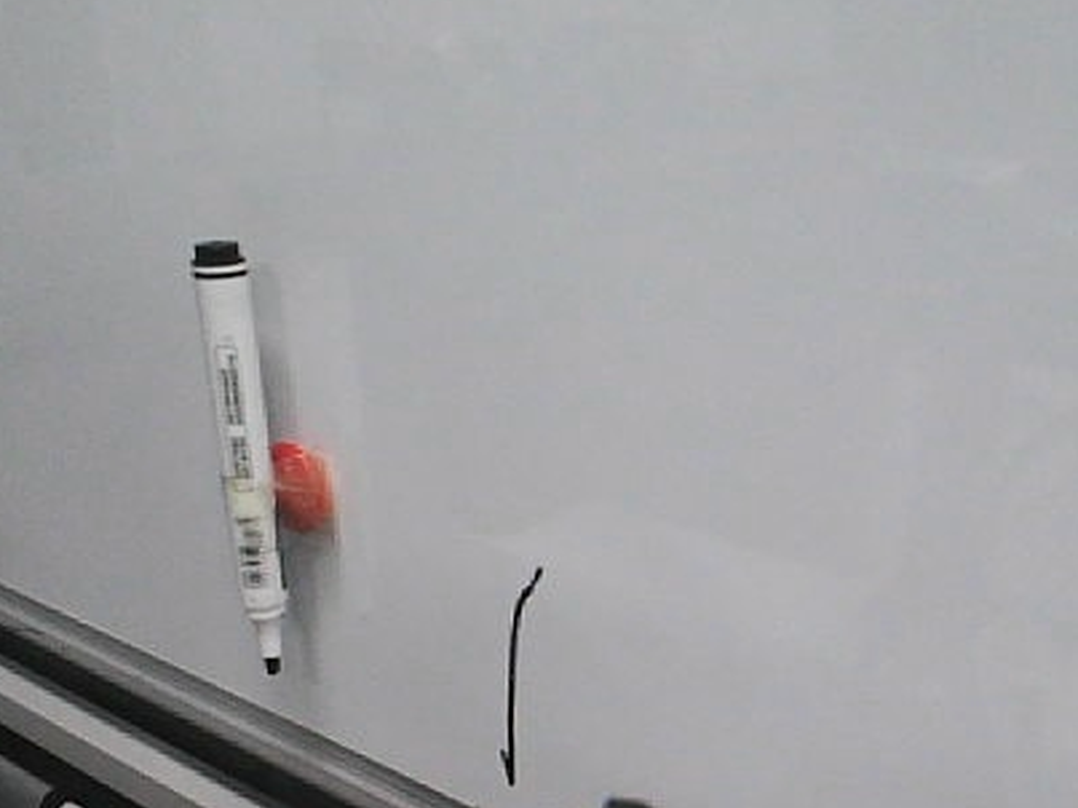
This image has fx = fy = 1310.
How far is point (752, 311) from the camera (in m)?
0.294
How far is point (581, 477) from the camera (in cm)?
34.2
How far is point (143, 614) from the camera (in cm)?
49.9
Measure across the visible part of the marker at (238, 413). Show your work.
Real size ≈ 14.0 cm
Opposite edges: (217, 243), (270, 673)
Size in pixels = √((270 − 217)² + (673 − 243)²) = 433 px
